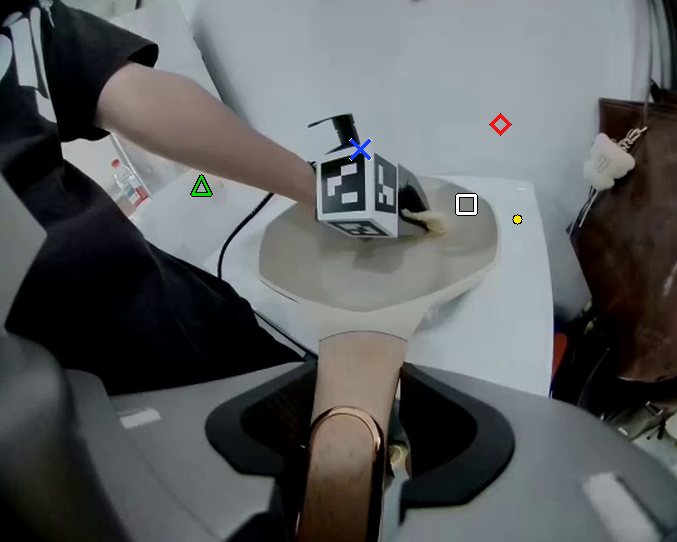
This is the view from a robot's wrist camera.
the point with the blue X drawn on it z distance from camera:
15.2 cm
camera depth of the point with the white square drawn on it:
23.5 cm
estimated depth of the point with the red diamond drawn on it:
21.9 cm
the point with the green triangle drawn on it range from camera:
48.4 cm
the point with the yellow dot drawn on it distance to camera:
20.7 cm
